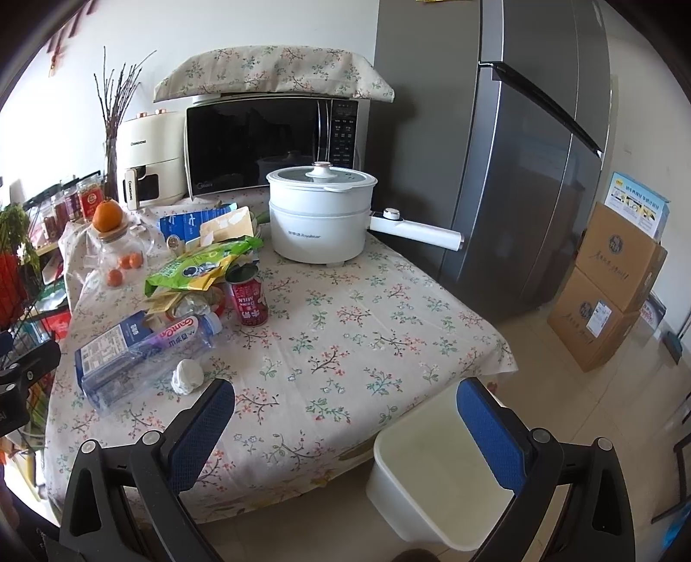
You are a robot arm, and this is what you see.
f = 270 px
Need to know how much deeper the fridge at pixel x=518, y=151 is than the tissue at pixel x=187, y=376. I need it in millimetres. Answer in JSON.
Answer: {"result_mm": 179}
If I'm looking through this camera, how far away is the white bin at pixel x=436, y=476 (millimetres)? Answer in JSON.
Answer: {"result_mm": 358}
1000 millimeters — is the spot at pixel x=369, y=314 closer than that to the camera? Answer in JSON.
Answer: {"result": true}
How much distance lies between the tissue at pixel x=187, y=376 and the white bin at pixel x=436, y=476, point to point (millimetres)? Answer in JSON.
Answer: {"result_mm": 407}
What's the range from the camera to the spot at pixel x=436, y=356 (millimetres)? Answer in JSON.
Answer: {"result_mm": 372}
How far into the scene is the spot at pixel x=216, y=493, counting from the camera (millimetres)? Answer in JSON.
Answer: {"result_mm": 207}
